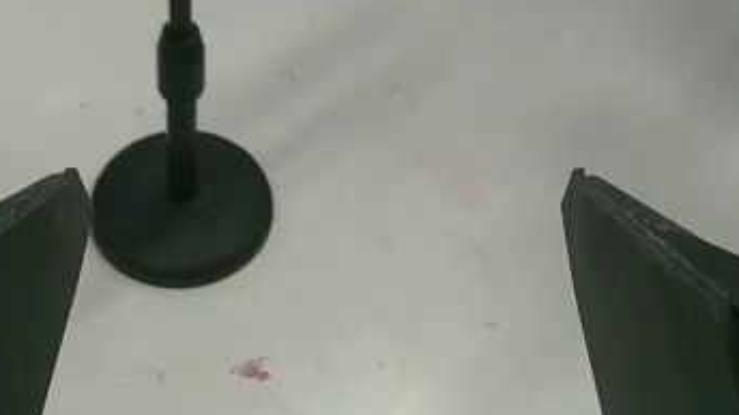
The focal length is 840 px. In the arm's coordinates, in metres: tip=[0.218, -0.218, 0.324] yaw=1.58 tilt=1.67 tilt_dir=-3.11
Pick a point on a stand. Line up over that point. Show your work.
Stand: pixel (179, 201)
Spot straight below the gripper: below the picture
Gap right in the picture ≈ -0.065 m
Gap up in the picture ≈ 0.220 m
Picture right, in the arm's axes = (cos(yaw), sin(yaw)) = (cos(1.58), sin(1.58)) = (-0.009, 1.000)
Picture up, in the arm's axes = (-sin(yaw), cos(yaw)) = (-1.000, -0.009)
Move = gap right · picture right + gap up · picture up = -0.065 · (-0.009, 1.000) + 0.220 · (-1.000, -0.009) = (-0.219, -0.067) m
Target = tip + move = (0.218, -0.218) + (-0.219, -0.067) = (-0.001, -0.285) m
Distance to move = √((-0.219)² + (-0.067)²) = 0.229 m
Lined up before moving (within 0.02 m)? 0.229 ≥ 0.02, so no
